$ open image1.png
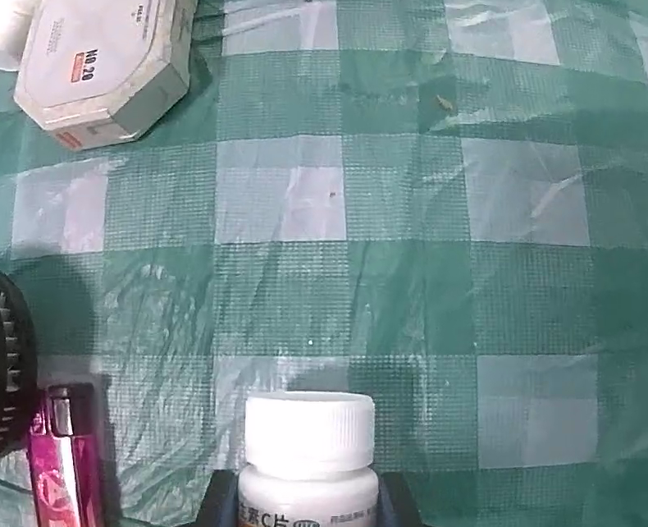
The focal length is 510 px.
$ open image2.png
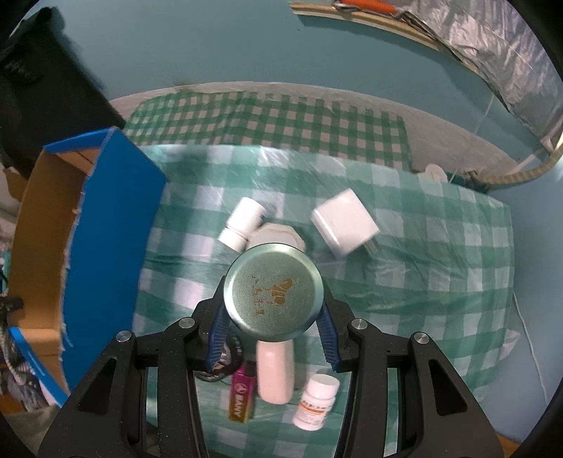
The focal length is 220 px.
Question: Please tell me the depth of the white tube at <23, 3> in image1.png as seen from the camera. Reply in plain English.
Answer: Looks like 13.5 centimeters.

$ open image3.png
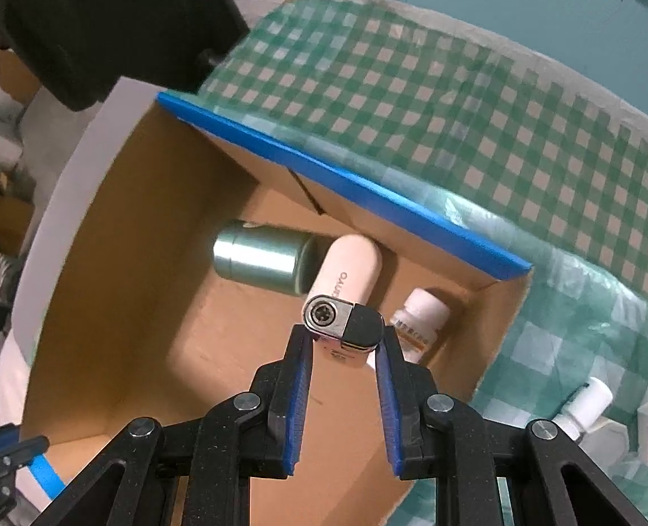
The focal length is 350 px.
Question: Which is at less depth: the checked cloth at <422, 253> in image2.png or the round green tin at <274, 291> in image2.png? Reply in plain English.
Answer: The round green tin, it seems.

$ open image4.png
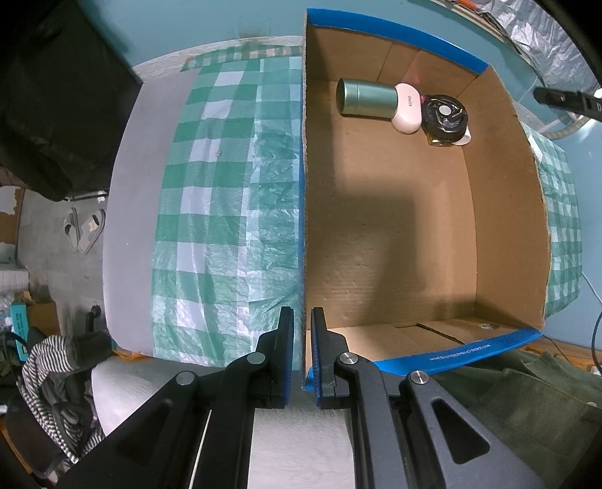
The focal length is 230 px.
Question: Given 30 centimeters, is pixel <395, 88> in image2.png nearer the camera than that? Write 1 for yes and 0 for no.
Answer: 0

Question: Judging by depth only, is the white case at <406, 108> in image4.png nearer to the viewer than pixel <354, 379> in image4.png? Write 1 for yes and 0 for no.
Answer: 0

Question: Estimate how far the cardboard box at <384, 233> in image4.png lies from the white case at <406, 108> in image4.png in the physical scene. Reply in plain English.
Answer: approx 15.3 centimeters

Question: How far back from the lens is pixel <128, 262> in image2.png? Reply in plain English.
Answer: It's 19.9 centimeters away.

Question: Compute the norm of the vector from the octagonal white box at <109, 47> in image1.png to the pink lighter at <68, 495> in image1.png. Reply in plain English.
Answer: Close to 12.7 centimeters.

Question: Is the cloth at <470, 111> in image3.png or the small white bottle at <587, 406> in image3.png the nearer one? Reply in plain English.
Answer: Pretty sure it's the small white bottle.

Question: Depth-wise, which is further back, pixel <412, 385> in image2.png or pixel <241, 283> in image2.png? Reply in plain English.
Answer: Pixel <241, 283> in image2.png lies farther out.

